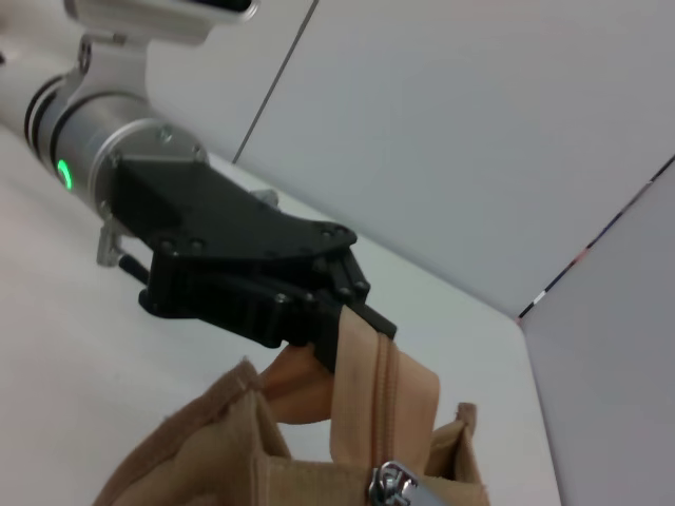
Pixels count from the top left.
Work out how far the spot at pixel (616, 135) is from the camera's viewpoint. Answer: The camera is 0.672 meters from the spot at pixel (616, 135).
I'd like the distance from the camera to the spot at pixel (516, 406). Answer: It's 0.660 meters away.
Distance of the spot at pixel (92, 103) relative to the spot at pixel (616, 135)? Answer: Just about 0.568 meters.
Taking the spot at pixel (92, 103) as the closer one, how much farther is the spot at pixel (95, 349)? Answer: 0.183 meters behind.
